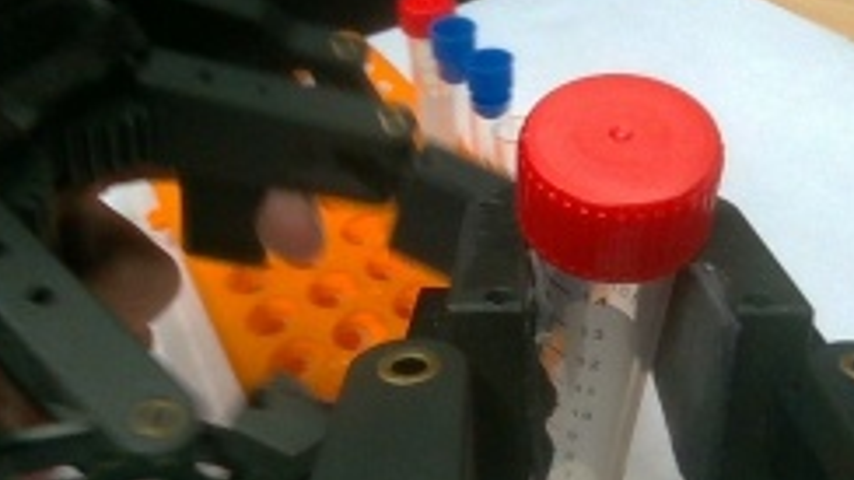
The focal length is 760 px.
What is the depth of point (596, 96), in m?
0.070
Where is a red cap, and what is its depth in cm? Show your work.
Location: (621, 141)
Endpoints: (621, 75), (621, 282)
Span in pixels = 282 - 75 = 207 px
Physical span ≈ 1.9 cm
Depth = focal length × physical span / span in pixels = 760 × 1.9 / 207 = 7.0 cm
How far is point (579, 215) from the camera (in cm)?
6.3
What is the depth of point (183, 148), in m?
0.141
